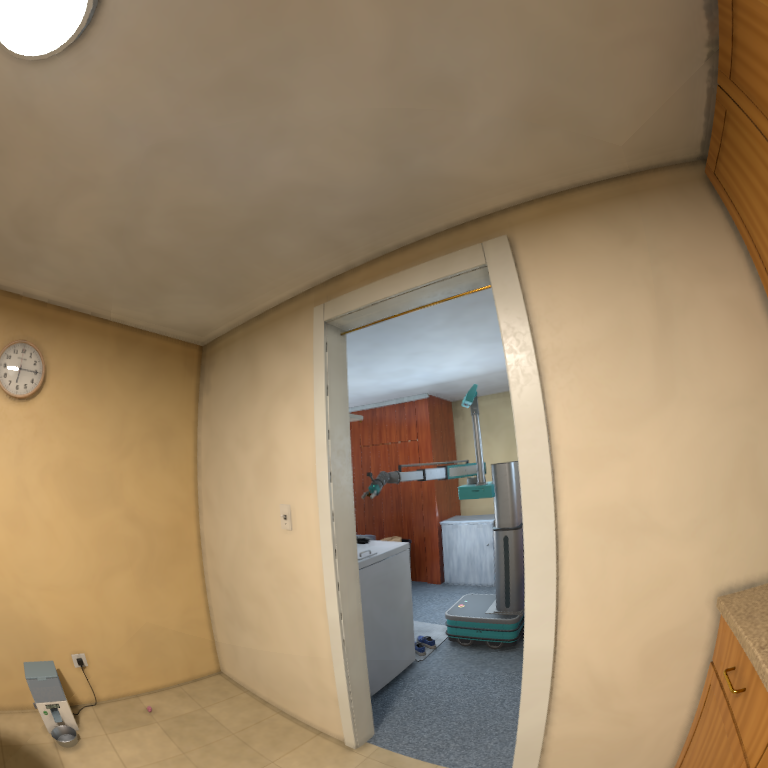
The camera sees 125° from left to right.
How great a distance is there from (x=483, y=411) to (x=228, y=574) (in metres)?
3.57

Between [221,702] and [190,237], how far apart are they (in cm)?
238.7

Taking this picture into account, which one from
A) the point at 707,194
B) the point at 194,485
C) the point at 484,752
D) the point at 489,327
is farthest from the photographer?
the point at 489,327

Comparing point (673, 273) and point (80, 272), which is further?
point (80, 272)

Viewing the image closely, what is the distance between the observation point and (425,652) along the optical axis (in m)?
1.95

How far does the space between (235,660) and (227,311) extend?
2085 millimetres

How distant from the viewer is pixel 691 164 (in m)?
0.71

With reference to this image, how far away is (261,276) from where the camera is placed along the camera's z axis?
4.791 feet

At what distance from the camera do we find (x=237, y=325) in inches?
75.75

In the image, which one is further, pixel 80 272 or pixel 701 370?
pixel 80 272

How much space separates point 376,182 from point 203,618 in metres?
2.50

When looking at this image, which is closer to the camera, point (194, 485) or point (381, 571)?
point (381, 571)

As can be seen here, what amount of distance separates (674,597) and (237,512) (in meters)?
1.90

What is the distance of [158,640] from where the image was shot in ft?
4.52

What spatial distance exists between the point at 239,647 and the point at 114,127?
2.44 m

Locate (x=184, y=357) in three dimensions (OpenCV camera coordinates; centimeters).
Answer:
(-129.8, -17.2, 203.2)

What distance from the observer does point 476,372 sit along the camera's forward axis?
129.98 inches

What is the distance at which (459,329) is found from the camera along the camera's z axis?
2.23 metres

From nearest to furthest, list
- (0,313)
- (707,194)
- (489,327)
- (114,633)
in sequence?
(707,194) < (0,313) < (114,633) < (489,327)

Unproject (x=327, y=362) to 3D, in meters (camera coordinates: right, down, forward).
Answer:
(-0.236, -0.090, 1.457)

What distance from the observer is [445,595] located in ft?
10.37

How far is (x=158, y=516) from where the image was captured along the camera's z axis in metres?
1.66

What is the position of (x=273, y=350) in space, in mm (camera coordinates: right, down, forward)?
(-549, -166, 1684)
